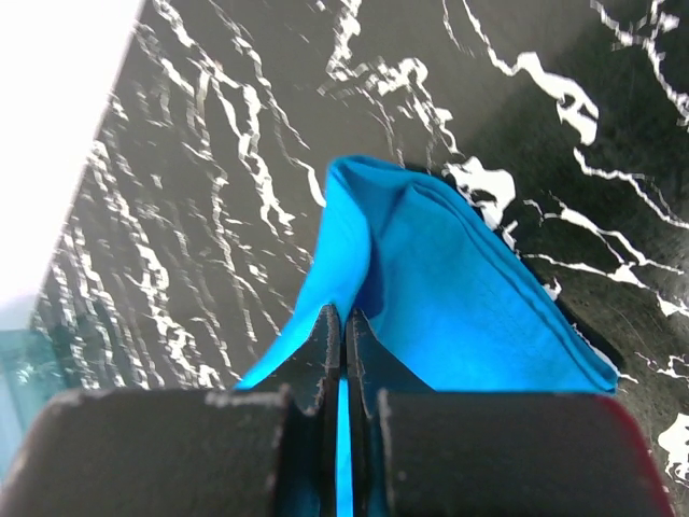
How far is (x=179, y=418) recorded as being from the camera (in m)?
0.033

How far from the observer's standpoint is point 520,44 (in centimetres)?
19.7

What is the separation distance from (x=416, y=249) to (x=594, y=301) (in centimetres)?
8.8

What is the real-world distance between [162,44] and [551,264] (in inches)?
15.01

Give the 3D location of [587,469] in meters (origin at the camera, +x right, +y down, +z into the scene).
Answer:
(0.017, 0.015, 0.030)

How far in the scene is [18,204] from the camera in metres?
0.520

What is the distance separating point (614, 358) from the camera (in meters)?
0.189

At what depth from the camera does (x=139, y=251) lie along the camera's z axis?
45.9cm

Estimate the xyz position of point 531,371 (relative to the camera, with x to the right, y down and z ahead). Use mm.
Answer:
(89, 53, 205)

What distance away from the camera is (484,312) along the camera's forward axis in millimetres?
215

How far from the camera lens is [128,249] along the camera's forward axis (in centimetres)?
47.3

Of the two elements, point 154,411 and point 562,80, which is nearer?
point 154,411

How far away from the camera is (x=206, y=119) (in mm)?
354

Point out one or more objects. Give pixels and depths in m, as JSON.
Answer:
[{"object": "cloth", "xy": [451, 290], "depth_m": 0.223}]

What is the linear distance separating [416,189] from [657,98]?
108 millimetres

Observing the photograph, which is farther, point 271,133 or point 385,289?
point 271,133

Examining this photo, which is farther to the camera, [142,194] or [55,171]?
[55,171]

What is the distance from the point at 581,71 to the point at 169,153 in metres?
0.347
